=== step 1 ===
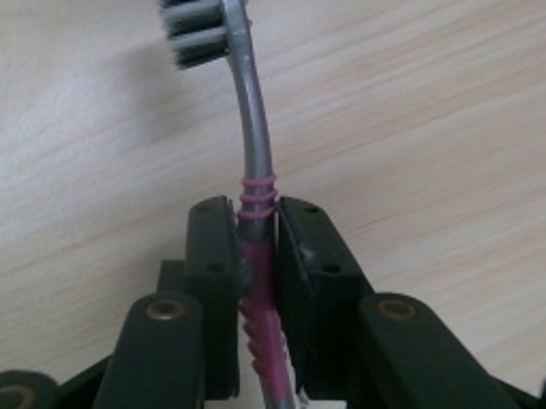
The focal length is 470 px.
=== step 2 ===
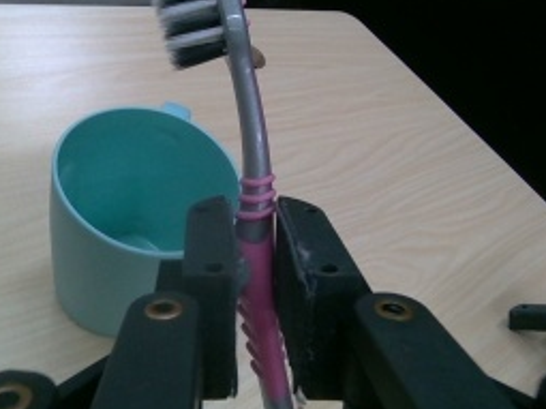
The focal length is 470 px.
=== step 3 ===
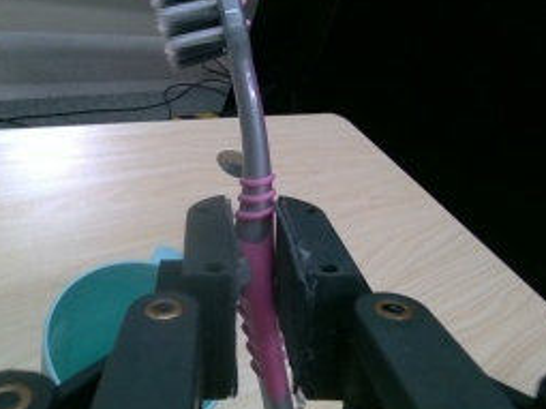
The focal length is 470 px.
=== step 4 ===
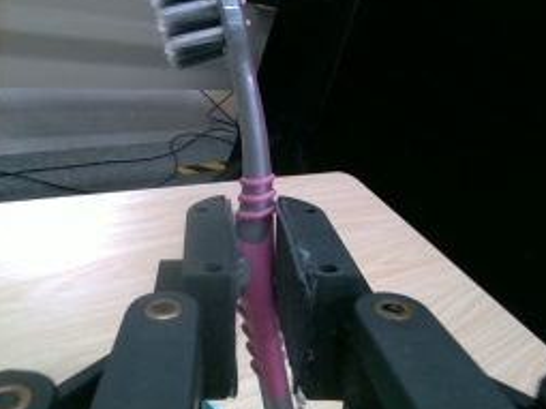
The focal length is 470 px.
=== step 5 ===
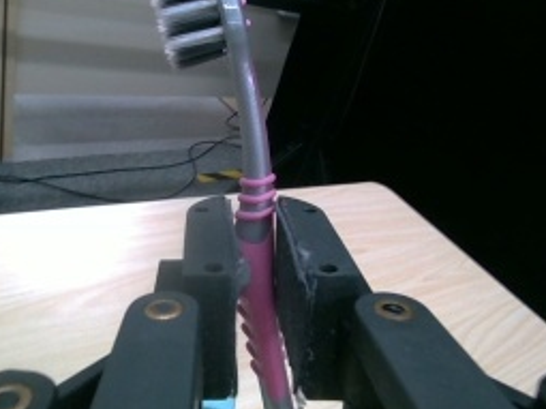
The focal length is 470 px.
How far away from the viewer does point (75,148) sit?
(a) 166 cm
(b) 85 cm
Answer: a
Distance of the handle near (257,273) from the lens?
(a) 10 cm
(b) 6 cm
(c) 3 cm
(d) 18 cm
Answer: a
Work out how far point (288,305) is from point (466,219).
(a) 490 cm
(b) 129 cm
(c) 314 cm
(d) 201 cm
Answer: b
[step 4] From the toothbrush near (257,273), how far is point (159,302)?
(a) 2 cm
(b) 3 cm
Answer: b
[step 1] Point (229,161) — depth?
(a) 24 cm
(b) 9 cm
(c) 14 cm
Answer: c
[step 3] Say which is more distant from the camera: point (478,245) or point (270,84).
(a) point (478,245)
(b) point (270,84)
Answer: b
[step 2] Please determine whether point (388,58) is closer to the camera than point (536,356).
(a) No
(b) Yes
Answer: a
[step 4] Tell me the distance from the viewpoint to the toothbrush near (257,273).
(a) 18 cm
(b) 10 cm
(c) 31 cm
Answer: b
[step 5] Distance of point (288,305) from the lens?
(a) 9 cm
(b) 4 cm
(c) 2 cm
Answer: a
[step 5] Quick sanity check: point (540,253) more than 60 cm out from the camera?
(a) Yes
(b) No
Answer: a
